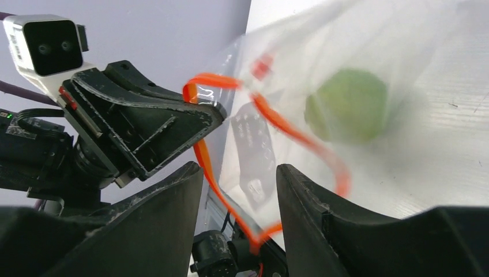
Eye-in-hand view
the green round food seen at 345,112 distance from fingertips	283 millimetres
